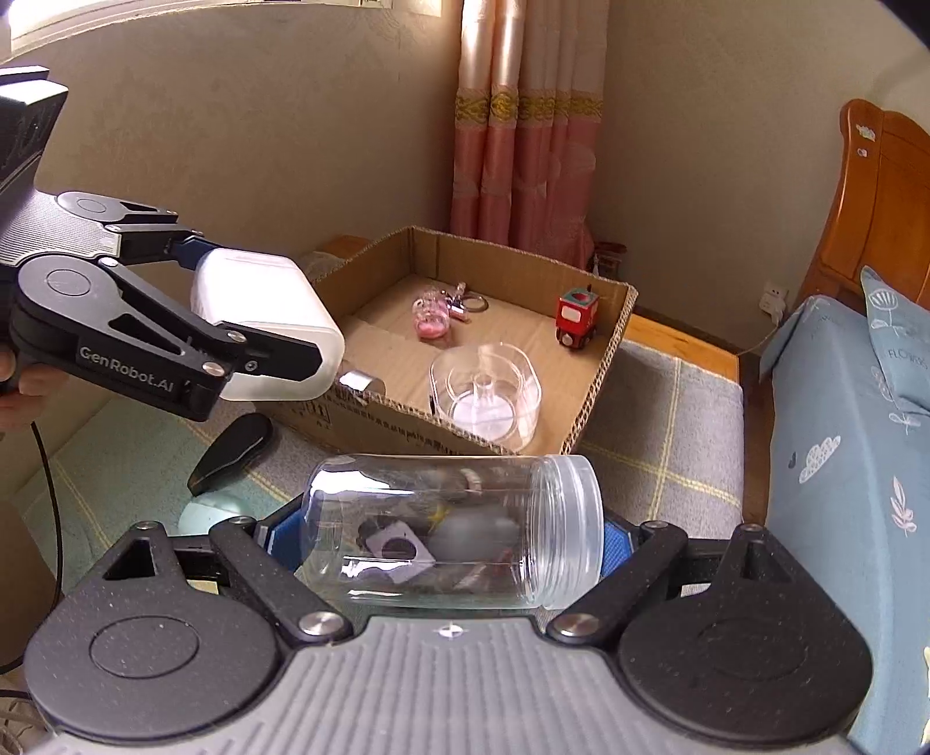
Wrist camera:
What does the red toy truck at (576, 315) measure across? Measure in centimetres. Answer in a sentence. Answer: The span of the red toy truck at (576, 315) from edge to edge is 3.6 centimetres.
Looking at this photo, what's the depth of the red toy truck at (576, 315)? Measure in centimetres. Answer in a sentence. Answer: The camera sees the red toy truck at (576, 315) at a depth of 36.7 centimetres.
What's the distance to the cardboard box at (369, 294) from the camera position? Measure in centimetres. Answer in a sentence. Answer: The cardboard box at (369, 294) sits 44.0 centimetres from the camera.
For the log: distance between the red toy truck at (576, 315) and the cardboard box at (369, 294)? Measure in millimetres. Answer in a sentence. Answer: The red toy truck at (576, 315) and the cardboard box at (369, 294) sit about 211 millimetres from each other.
